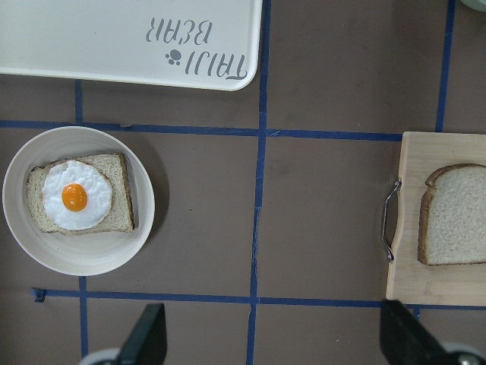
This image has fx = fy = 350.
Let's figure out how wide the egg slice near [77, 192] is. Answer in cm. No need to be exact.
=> Approximately 9cm.
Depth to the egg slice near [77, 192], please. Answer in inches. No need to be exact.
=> Approximately 18in.
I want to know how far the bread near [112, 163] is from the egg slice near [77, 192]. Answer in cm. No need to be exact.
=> Approximately 6cm.
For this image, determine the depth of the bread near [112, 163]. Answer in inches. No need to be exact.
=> Approximately 18in.
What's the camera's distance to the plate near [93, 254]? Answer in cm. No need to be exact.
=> Approximately 49cm.
